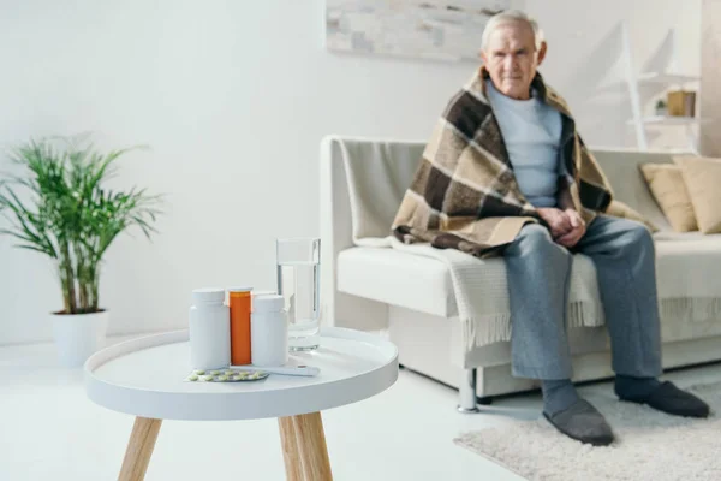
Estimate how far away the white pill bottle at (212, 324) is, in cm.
97.8
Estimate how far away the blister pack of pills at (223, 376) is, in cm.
92.1
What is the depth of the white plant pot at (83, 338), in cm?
236.7
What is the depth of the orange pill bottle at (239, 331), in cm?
100.4
